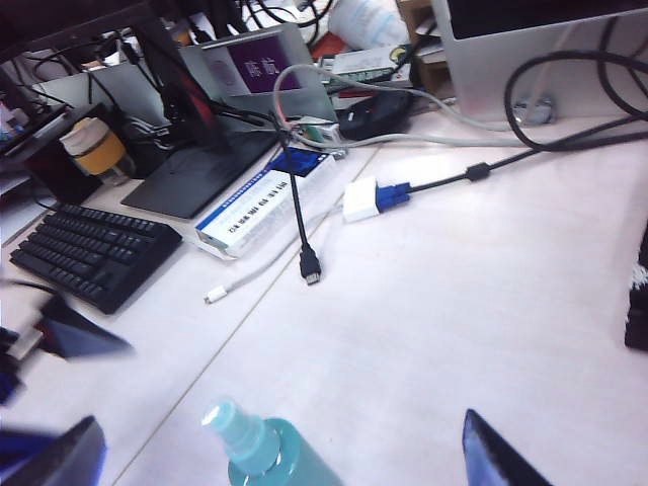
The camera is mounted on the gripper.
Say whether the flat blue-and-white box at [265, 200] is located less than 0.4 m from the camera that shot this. No
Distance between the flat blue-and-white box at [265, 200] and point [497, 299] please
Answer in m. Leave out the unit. 0.319
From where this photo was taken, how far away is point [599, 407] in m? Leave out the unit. 0.282
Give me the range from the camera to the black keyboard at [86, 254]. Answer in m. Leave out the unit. 0.650
